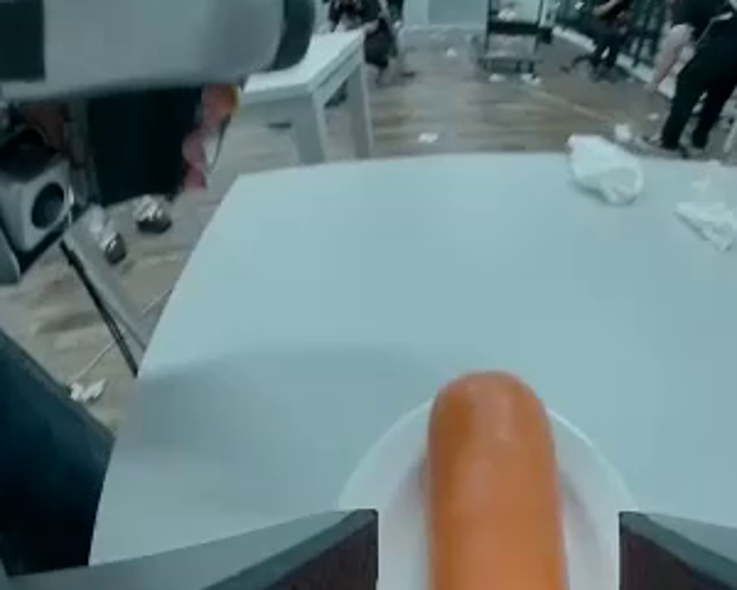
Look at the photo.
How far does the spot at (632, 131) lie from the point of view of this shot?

202.6 cm

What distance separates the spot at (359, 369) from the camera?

19.3 cm

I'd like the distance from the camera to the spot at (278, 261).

27.5 cm

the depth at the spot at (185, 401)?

20.2 cm

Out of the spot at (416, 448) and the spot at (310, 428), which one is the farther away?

the spot at (310, 428)

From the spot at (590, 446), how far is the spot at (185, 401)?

20.5 cm

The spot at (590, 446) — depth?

12.8 cm

